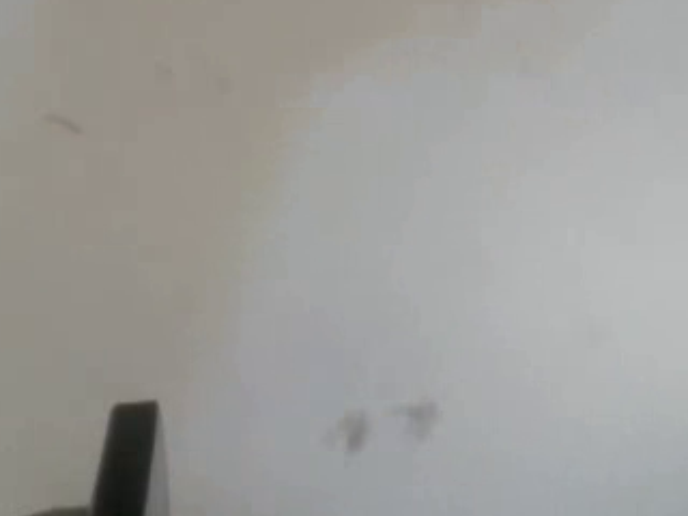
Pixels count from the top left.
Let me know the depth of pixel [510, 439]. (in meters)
approximately 0.404 m
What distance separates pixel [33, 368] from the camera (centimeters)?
approximately 38.8 cm
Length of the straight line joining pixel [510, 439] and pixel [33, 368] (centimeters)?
approximately 14.6 cm
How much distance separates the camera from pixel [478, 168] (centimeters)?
approximately 41.6 cm
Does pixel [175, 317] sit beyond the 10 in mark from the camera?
yep
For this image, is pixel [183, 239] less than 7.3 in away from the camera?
nope
